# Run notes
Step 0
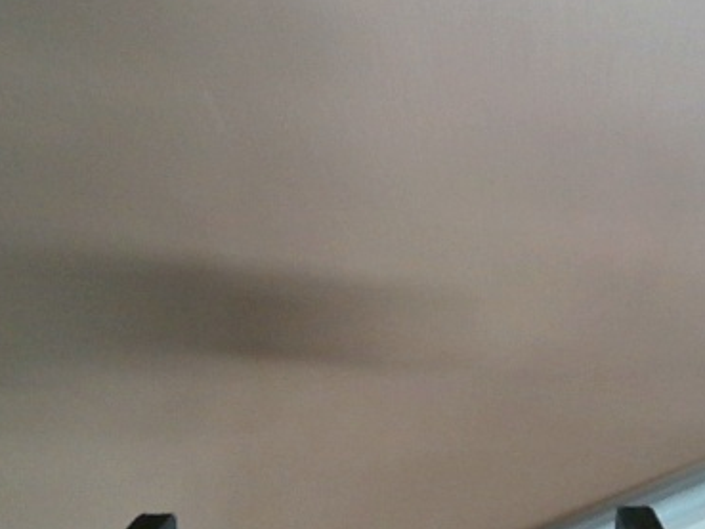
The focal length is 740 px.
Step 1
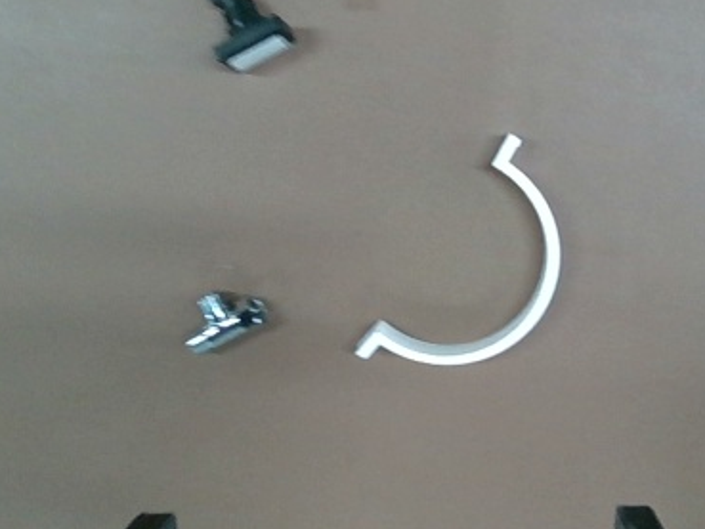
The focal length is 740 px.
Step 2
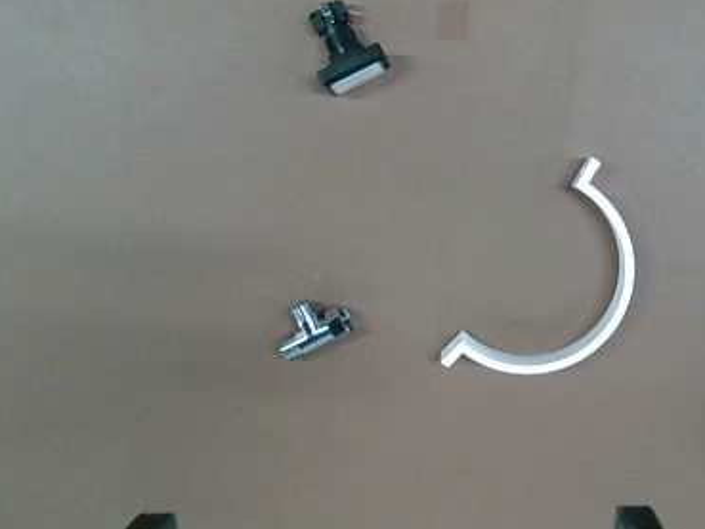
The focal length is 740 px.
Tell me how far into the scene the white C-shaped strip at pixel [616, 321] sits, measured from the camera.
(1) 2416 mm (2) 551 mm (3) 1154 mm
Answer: 2
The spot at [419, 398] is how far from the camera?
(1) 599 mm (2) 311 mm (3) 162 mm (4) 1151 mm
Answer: 1
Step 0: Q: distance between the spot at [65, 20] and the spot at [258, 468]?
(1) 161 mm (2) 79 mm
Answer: 1
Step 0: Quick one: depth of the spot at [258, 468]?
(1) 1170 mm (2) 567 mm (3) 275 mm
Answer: 3
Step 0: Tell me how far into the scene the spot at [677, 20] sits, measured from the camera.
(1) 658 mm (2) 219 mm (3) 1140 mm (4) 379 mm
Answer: 2
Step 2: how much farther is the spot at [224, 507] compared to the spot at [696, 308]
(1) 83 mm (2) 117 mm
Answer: 1
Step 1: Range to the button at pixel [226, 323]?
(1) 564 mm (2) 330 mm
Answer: 1
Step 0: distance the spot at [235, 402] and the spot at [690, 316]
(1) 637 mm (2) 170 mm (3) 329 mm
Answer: 2
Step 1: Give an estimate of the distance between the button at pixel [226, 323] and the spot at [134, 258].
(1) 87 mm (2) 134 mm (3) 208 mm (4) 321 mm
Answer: 1
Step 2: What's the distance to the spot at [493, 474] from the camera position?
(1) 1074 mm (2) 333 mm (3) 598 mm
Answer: 3
